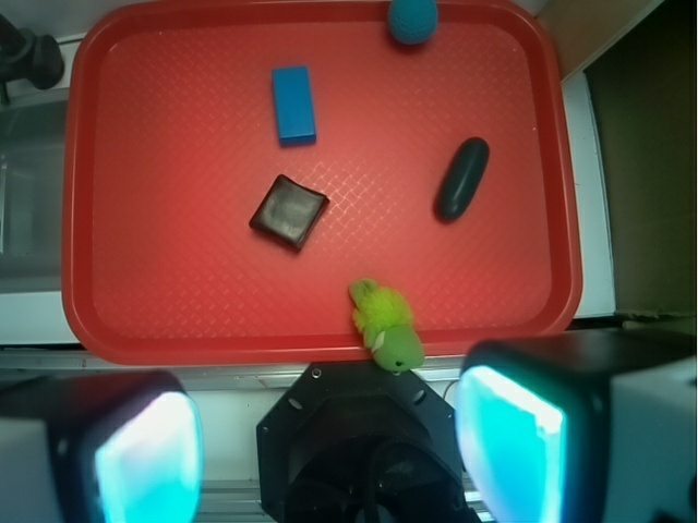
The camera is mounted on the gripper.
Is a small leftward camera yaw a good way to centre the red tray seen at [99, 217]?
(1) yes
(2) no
(1)
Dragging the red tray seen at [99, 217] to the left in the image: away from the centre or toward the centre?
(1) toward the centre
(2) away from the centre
(2)
